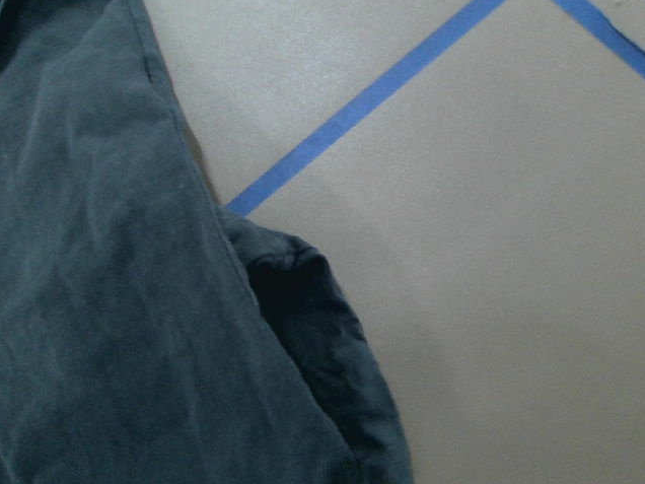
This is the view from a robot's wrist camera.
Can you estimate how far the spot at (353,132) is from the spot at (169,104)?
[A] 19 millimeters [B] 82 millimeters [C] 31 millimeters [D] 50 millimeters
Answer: B
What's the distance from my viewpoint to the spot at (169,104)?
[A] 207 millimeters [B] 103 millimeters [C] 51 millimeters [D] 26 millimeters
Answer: A
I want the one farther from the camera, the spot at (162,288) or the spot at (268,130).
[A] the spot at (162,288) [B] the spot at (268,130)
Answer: B
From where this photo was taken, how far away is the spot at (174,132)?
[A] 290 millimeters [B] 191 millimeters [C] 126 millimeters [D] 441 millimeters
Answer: B
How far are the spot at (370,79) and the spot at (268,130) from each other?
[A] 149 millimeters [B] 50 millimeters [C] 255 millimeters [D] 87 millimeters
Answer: B
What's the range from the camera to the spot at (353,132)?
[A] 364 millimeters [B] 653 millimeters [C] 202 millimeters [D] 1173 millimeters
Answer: C
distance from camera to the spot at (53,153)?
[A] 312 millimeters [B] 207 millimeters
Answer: B
